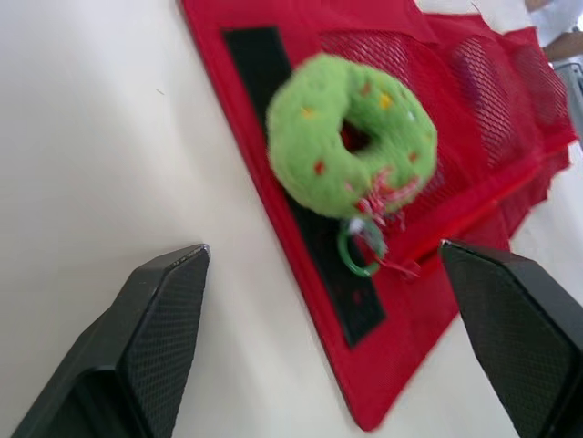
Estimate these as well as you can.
**Question:** Quick check: is the green plush doughnut-shaped toy more than 10cm wide?
**Answer:** no

**Question:** For the green plush doughnut-shaped toy, the stationary target, which direction must the red fabric at 483,82 be moved horizontally in the image?
**Answer:** left

**Question:** To end up at the red fabric at 483,82, does the green plush doughnut-shaped toy have to move farther from the camera or closer to it?
**Answer:** farther

**Question:** Compared to the green plush doughnut-shaped toy, is the red fabric at 483,82 down or up on screen?
**Answer:** up

